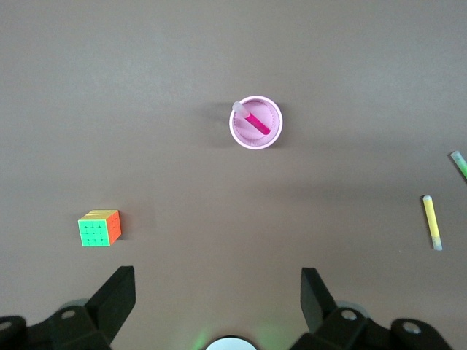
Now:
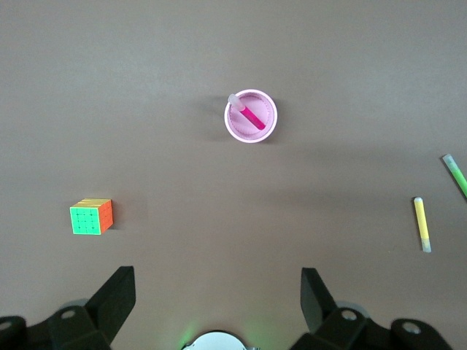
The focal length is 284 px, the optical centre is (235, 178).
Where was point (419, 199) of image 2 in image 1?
[429, 197]
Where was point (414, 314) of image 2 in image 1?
[424, 313]
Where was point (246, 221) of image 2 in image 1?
[254, 226]
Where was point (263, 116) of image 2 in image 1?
[267, 121]
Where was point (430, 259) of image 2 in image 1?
[442, 257]
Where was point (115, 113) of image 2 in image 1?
[119, 124]
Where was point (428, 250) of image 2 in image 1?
[439, 248]
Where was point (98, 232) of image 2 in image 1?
[107, 244]
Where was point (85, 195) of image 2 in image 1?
[92, 206]
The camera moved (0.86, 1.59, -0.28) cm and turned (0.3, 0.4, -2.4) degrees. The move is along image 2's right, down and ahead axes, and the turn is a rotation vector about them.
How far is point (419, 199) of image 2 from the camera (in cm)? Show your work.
Match in image 1: (429, 197)
Lens distortion: small
Without the rotation = (429, 197) rotated by (-0.3, -0.4, 2.4) degrees = (425, 206)
Shift in y = 206 - 199 = 7 px, too small to triangulate
Depth by eye ≈ 59.4 cm
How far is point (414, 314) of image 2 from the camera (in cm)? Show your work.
Match in image 1: (424, 313)
Lens distortion: small
Without the rotation = (424, 313) rotated by (-0.3, -0.4, 2.4) degrees = (416, 322)
Shift in y = 322 - 314 = 8 px, too small to triangulate
Depth by eye ≈ 66.7 cm
